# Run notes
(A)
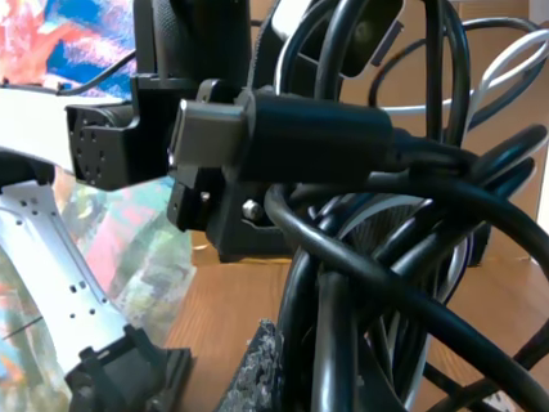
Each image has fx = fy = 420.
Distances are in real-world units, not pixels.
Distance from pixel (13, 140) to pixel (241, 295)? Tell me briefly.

Just about 23.2 inches.

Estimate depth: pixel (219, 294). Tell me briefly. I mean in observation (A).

Estimated at 34.6 inches.

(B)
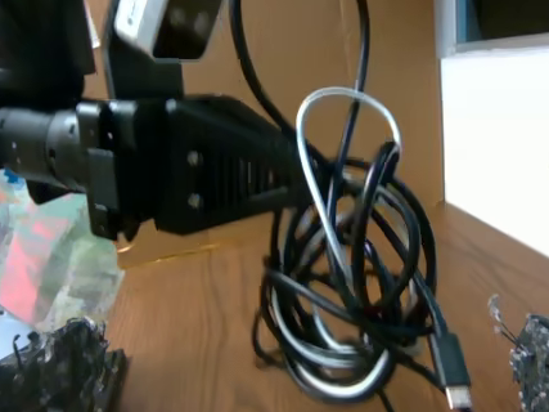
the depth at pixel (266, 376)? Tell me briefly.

22.3 inches.

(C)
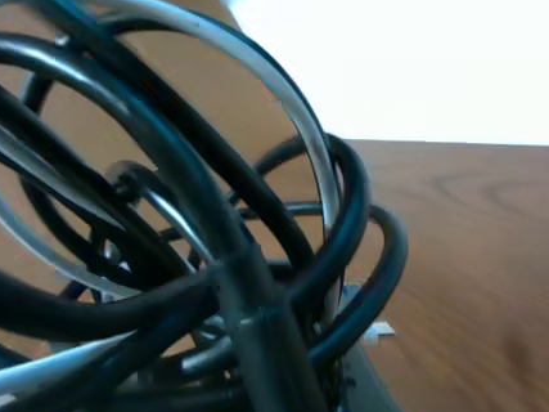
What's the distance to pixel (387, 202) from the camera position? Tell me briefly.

Around 24.5 inches.

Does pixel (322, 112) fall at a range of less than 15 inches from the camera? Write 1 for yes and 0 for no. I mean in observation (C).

0

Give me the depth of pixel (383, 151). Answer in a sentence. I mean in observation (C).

It's roughly 30.0 inches from the lens.

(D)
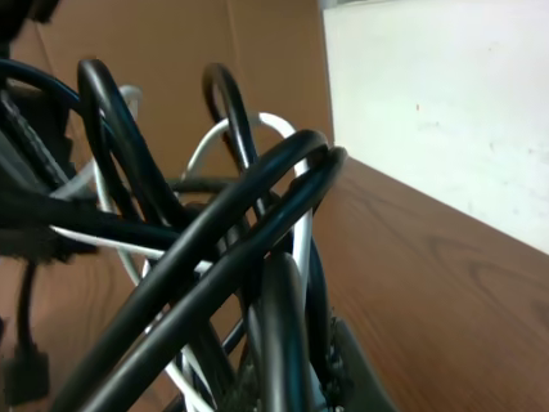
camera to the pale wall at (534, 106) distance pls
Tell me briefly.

Depth: 20.8 inches.

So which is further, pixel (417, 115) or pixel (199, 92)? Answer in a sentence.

It's pixel (199, 92).

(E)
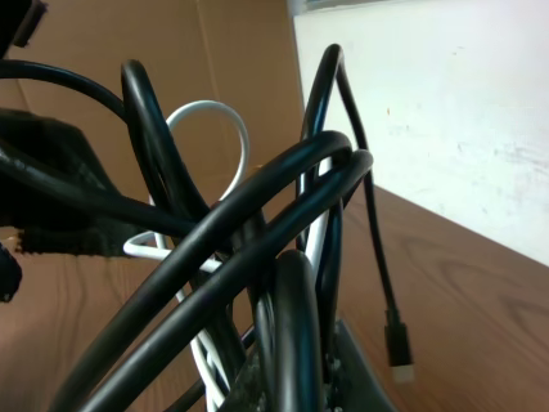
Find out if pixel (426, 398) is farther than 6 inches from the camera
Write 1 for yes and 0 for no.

1

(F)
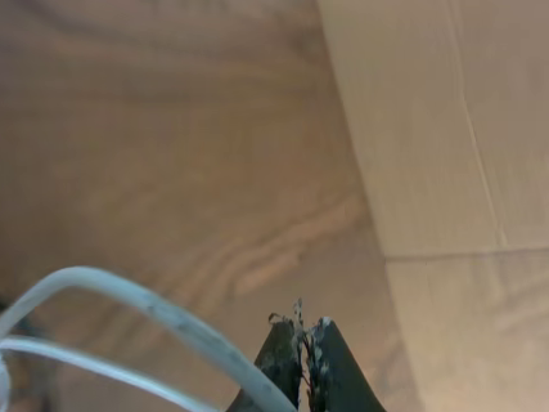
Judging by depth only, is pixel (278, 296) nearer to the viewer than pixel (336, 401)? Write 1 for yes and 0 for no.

0

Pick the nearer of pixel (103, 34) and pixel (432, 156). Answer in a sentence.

I'd say pixel (103, 34).

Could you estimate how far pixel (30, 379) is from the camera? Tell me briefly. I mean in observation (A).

Around 45.2 inches.

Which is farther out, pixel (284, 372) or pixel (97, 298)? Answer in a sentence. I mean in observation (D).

Pixel (97, 298) sits farther back.

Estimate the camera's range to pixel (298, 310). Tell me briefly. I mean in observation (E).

Around 3.0 inches.

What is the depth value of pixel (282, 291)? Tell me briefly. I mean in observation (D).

3.1 inches from the camera.

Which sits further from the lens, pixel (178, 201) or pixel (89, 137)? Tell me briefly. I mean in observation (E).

Probably pixel (89, 137).

